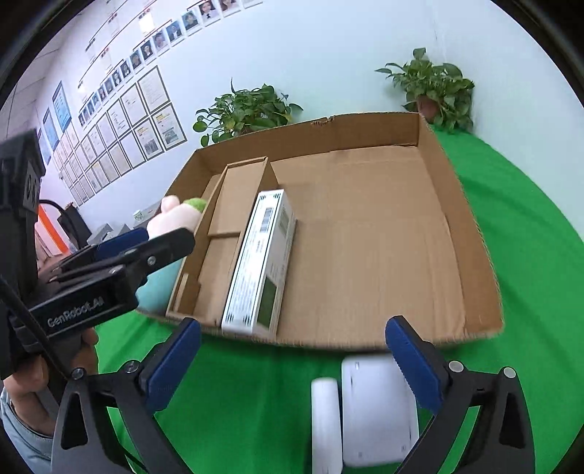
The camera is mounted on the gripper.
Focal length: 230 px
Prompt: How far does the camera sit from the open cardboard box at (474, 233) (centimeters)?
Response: 16.7 cm

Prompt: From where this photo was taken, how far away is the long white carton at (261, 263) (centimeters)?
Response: 22.1 cm

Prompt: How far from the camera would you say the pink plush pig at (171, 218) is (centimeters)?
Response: 27.8 cm

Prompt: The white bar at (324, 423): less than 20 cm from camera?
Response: Yes

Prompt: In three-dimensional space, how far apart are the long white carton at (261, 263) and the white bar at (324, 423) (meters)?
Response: 0.161 m

